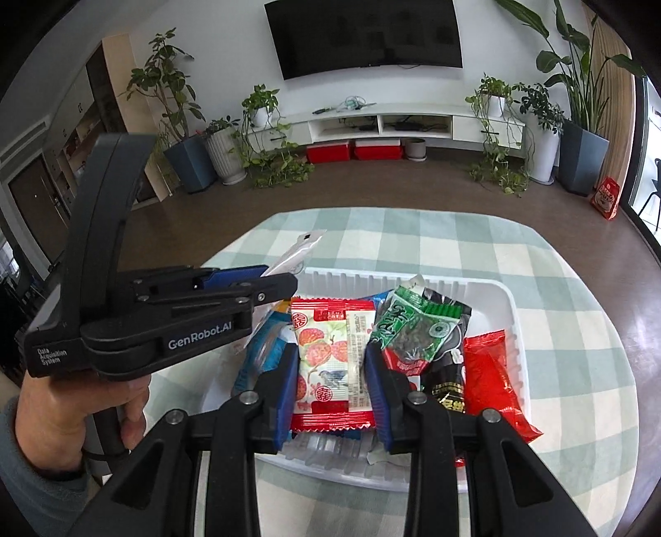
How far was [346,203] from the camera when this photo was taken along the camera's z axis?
1.369m

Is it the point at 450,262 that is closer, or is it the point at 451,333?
the point at 451,333

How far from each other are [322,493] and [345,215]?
1.176 feet

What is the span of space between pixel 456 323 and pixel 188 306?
17.0 cm

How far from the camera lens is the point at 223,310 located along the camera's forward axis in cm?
10.7

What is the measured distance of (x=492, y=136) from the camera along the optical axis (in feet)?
3.896

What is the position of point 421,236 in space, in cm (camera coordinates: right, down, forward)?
(12.2, -6.8, 32.4)

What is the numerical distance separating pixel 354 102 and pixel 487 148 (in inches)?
38.84

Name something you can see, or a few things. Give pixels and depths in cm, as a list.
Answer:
- white tray (512, 314): 19.7 cm
- red pouch (491, 371): 15.4 cm
- checked tablecloth (454, 231): 31.9 cm
- green seed bag (417, 326): 17.9 cm

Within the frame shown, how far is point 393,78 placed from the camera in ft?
4.444

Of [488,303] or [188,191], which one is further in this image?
[188,191]

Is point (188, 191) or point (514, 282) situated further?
point (188, 191)

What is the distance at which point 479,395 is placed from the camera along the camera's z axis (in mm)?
144

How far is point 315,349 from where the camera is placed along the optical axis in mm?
115

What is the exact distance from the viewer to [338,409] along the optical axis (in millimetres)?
104

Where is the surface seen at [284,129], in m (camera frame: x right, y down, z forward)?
(-0.341, -1.134, 1.555)

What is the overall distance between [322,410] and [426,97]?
6.855 feet

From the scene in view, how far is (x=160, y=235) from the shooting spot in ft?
5.533
